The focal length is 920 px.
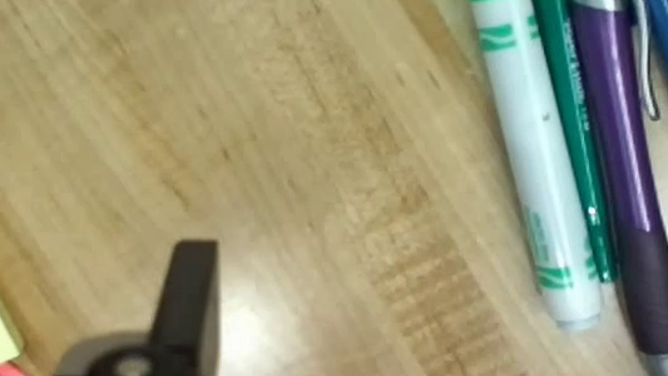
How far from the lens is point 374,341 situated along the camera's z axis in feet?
0.878

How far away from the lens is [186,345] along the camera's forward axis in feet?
0.403

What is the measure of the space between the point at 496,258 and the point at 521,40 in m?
0.064

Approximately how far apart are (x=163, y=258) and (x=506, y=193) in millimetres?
98

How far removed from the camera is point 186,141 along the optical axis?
0.252 metres

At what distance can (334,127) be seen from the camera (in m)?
0.250

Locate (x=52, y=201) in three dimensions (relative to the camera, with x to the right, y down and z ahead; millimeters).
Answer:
(-80, 4, 258)

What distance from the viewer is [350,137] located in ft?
0.822

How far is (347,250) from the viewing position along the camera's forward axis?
0.260 metres

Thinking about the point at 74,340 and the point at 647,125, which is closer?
the point at 647,125

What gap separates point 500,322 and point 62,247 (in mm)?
127

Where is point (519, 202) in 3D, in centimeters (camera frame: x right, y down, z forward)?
(5.0, 0.4, 25.3)

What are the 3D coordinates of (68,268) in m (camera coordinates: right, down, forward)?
(-0.077, 0.023, 0.264)

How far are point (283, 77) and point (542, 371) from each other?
0.369ft

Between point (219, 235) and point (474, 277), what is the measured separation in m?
0.073

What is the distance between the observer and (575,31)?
0.764 ft

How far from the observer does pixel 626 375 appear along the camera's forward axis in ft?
0.873

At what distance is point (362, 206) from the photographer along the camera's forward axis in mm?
256

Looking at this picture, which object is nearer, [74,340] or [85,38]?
[85,38]

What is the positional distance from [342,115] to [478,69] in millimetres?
38

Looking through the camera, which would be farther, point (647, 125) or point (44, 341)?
point (44, 341)
